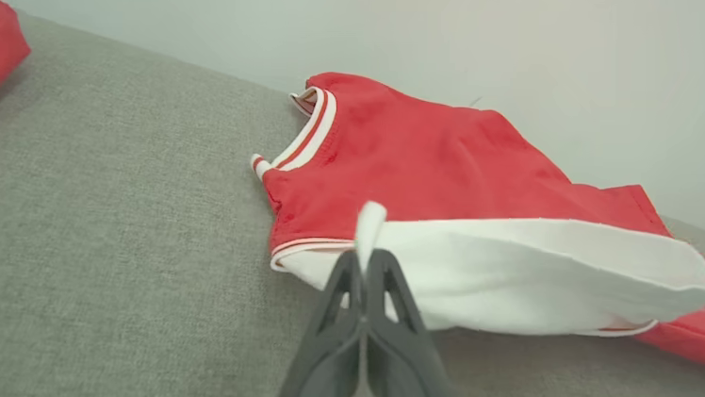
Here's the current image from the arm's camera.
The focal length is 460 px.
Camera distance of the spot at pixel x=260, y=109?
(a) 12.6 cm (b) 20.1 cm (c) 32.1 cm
(c) 32.1 cm
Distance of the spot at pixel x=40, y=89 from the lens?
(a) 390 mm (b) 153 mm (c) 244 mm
(c) 244 mm
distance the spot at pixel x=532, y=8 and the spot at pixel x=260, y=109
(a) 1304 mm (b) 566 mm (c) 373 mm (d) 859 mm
(c) 373 mm
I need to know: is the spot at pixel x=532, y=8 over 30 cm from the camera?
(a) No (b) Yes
(b) Yes
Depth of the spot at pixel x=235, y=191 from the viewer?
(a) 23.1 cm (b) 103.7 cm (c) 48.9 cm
(a) 23.1 cm
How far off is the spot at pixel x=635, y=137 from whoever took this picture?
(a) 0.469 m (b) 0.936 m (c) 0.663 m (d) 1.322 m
(c) 0.663 m
